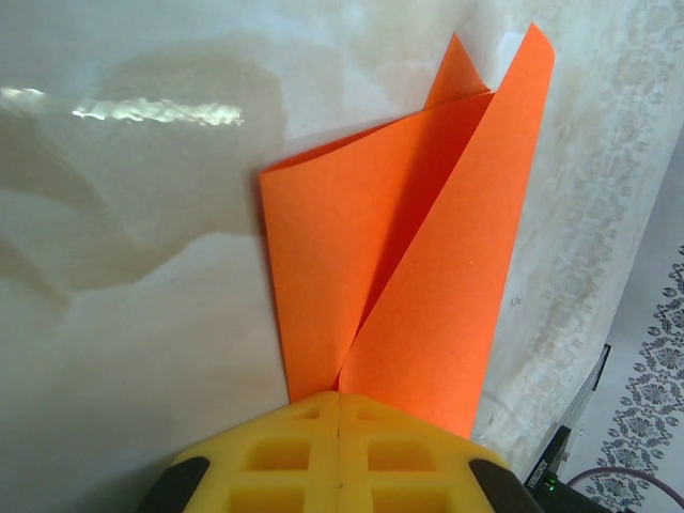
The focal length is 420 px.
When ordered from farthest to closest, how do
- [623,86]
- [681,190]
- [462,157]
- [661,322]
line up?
[661,322], [681,190], [623,86], [462,157]

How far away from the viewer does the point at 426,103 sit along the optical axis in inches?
3.41

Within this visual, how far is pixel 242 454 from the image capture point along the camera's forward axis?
6.6cm

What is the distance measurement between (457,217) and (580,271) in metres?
0.204

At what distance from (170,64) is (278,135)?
0.059 feet

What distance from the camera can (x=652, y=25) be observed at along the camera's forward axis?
21.2 centimetres

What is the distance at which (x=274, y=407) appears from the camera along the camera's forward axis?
81mm

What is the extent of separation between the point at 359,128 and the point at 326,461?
0.179 ft

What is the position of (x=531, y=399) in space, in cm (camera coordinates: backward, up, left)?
(-27.9, -9.3, -13.1)

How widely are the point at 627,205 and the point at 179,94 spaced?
15.03 inches

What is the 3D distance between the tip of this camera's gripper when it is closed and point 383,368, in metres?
0.016

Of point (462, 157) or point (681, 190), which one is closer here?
point (462, 157)

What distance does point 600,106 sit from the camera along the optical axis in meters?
0.186

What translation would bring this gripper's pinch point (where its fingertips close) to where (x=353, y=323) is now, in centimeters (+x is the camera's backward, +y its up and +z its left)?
(0.6, 2.1, -0.3)

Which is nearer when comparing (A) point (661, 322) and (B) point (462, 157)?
(B) point (462, 157)

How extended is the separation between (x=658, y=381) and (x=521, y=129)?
0.649m

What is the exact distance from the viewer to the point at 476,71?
0.317ft

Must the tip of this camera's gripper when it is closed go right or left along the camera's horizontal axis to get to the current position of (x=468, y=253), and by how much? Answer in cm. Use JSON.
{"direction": "right", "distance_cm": 3.8}

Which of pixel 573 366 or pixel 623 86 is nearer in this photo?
pixel 623 86

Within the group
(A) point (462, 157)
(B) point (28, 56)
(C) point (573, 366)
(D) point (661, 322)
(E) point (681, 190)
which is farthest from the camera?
(D) point (661, 322)

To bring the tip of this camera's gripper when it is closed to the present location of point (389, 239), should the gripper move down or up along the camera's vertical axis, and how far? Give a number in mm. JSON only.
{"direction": "up", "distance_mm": 39}

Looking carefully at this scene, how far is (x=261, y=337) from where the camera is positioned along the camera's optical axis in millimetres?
73

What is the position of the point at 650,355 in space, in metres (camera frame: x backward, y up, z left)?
(-0.587, -0.134, -0.445)

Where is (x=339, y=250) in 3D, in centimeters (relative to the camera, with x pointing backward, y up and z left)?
(-7.8, 0.2, -0.1)

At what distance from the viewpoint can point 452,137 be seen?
0.317 ft

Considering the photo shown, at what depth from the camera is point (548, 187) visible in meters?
0.165
